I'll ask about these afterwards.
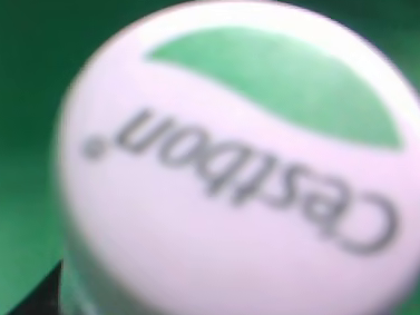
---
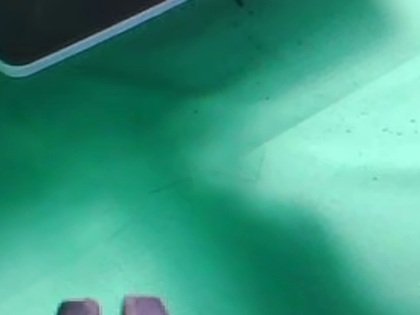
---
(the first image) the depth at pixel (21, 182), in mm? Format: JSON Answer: {"estimate_mm": 417}
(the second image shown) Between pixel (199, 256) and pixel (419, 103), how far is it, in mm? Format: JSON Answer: {"estimate_mm": 204}
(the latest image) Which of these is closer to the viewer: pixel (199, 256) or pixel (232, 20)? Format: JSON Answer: {"estimate": "pixel (199, 256)"}
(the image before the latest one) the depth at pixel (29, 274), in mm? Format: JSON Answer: {"estimate_mm": 380}
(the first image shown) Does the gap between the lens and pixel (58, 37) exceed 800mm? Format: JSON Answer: {"estimate": false}
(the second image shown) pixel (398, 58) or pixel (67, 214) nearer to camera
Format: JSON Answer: {"estimate": "pixel (67, 214)"}
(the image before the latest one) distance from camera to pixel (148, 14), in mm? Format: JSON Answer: {"estimate_mm": 512}
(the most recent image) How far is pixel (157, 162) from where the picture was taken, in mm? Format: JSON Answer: {"estimate_mm": 532}
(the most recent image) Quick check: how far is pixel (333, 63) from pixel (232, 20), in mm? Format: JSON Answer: {"estimate_mm": 86}
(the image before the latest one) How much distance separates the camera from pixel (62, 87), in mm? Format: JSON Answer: {"estimate_mm": 465}
